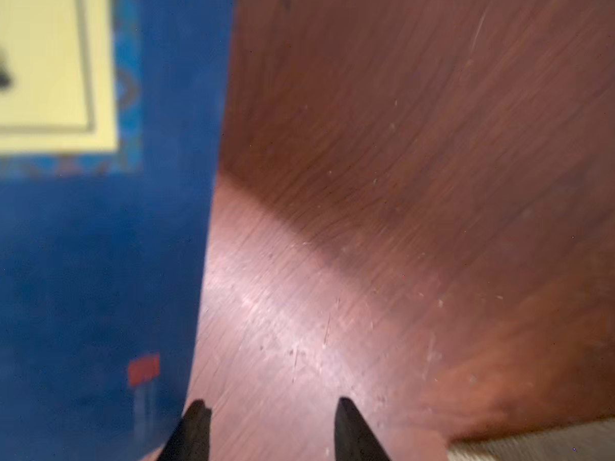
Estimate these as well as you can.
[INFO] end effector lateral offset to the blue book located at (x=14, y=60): 0.04 m left
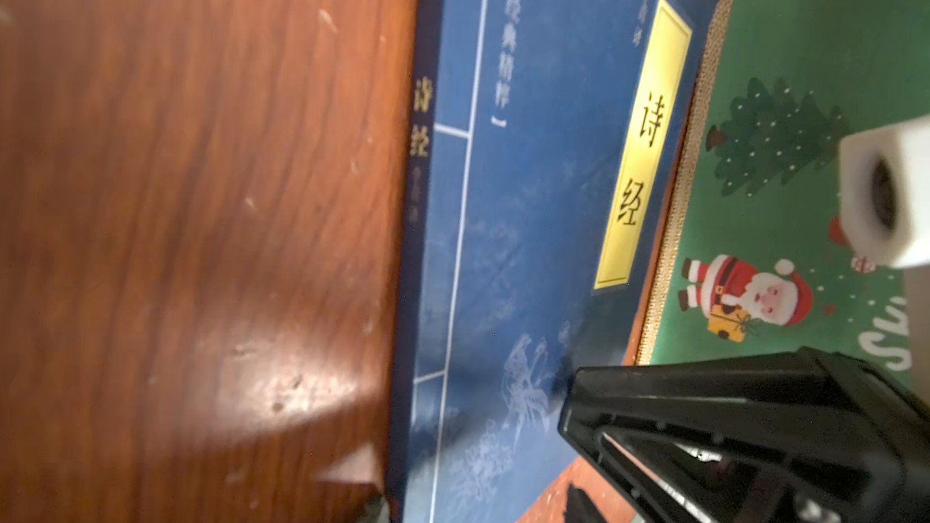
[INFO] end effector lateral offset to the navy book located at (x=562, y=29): 0.02 m right
